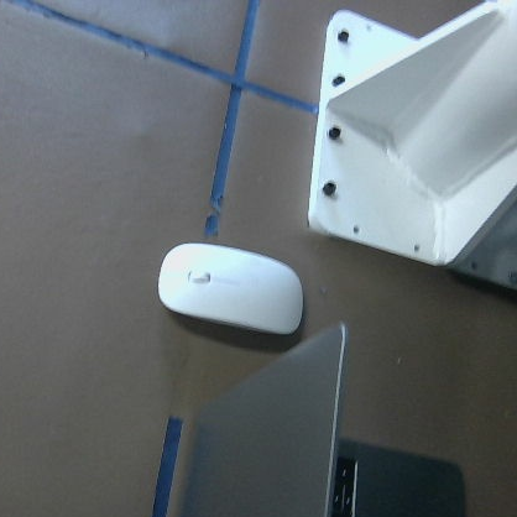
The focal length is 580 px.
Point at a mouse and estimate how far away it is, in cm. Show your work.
Pixel: (217, 283)
Opposite edges: (160, 271), (302, 301)
Span in pixels = sqrt((302 - 160)^2 + (301 - 271)^2) = 145 px
Real span: about 10.9 cm
Depth = focal length * real span / span in pixels = 580 * 10.9 / 145 = 43.6 cm
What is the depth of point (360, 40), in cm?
53.7
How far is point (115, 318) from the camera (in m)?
0.403
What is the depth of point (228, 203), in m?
0.464
